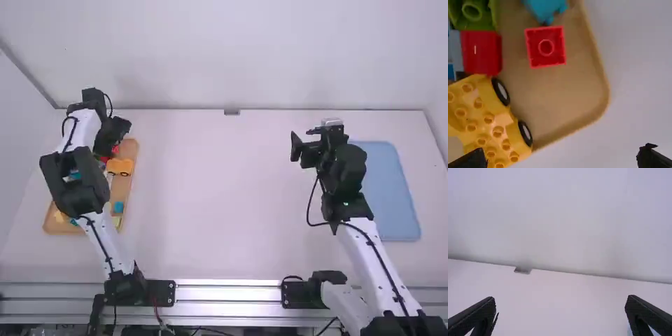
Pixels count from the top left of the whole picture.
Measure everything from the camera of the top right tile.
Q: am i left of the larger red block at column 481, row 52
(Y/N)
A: N
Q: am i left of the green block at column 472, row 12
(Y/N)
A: N
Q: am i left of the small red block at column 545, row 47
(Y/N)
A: N
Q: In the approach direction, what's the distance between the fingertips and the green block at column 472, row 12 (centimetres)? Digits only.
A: 6.6
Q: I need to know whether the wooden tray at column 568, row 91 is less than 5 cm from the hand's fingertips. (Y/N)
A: N
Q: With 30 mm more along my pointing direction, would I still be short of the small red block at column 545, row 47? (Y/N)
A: Y
